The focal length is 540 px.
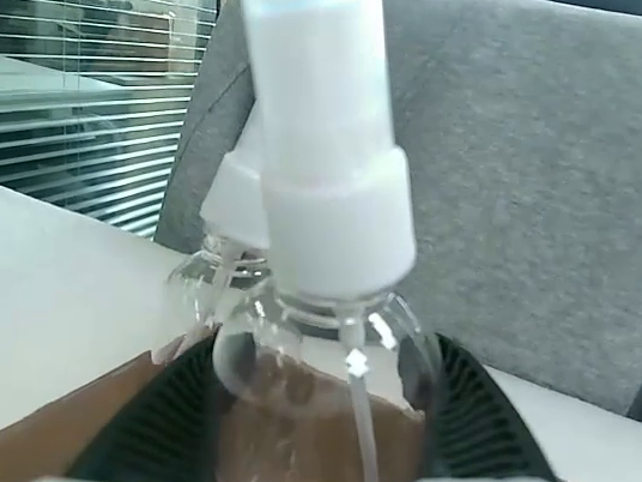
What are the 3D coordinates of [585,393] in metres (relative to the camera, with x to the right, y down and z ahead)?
(0.149, 0.086, 0.303)

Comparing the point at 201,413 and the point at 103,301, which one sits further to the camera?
the point at 103,301

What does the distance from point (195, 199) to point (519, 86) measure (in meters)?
0.268

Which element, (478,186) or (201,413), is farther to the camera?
(478,186)

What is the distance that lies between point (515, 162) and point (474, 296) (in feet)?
0.265

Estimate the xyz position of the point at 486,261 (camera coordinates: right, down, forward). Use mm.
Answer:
(97, 12, 315)

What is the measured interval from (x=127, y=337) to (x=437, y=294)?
7.15 inches

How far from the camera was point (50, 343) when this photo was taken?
280 mm

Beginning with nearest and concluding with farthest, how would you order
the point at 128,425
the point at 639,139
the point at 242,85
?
the point at 128,425 → the point at 639,139 → the point at 242,85

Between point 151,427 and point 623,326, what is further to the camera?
point 623,326

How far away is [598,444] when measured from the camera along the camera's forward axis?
272mm

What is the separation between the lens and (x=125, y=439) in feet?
0.296

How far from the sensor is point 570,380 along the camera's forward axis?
303mm

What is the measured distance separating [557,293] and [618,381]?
5.9 cm

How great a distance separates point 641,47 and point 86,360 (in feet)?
1.028

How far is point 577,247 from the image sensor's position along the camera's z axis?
29.2 cm

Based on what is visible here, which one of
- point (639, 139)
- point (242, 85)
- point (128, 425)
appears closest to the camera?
point (128, 425)

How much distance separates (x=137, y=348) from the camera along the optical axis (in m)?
0.287

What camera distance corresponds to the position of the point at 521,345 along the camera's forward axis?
310 millimetres

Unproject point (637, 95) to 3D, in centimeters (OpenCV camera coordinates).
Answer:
(15.7, -7.2, 26.8)

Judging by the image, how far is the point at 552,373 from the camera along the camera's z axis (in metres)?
0.306

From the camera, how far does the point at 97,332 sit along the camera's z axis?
0.966 ft
